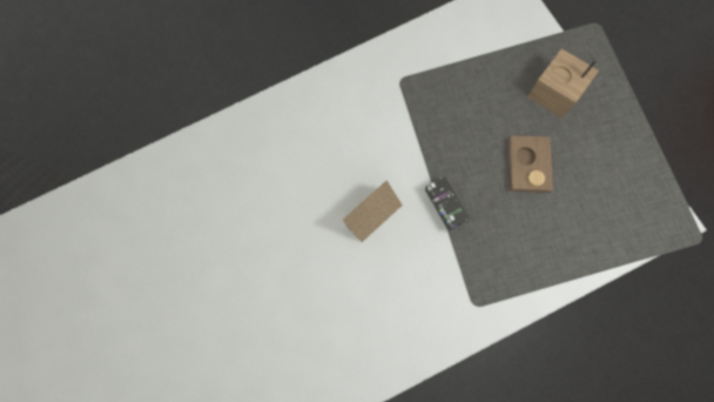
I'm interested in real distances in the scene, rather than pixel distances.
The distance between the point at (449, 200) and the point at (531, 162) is 0.158 m.
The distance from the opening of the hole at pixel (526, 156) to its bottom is 0.013 m.
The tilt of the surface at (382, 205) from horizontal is 58 deg.
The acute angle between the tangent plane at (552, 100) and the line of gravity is 0 deg.
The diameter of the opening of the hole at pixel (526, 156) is 0.032 m.
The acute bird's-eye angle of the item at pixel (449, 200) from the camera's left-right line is 63 deg.
